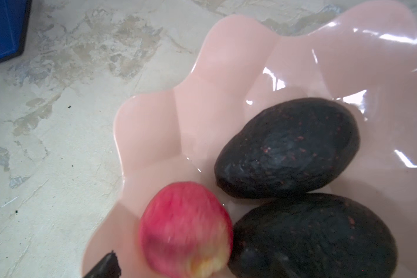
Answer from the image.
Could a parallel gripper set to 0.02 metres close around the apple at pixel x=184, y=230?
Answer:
No
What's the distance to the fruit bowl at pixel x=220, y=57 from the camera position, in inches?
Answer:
Approximately 5.9 inches
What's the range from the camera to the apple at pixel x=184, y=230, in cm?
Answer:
Approximately 10.8 centimetres
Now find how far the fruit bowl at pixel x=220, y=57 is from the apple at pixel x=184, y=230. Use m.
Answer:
Approximately 0.117 metres
